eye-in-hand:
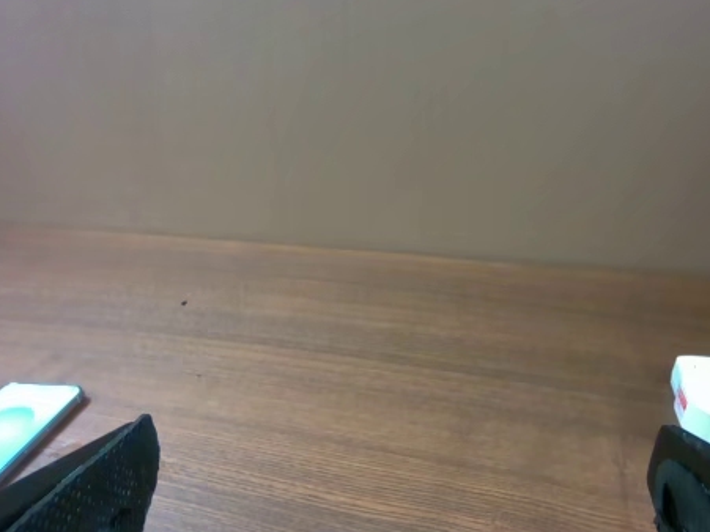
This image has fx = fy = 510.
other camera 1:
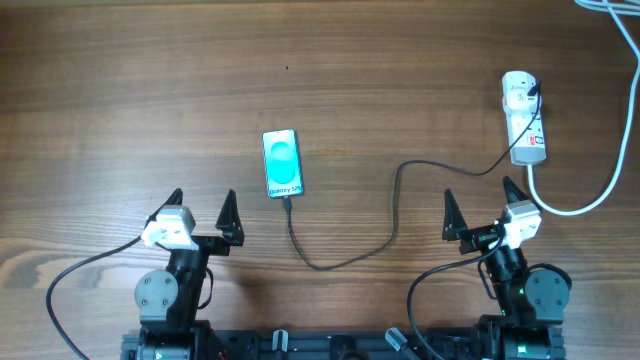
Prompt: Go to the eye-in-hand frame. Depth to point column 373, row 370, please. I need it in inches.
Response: 17.0 inches.

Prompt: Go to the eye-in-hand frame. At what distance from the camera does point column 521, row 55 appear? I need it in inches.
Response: 20.2 inches.

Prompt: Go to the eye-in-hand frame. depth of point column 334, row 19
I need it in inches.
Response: 22.0 inches.

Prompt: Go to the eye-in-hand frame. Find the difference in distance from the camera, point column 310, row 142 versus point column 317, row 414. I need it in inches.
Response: 9.6 inches.

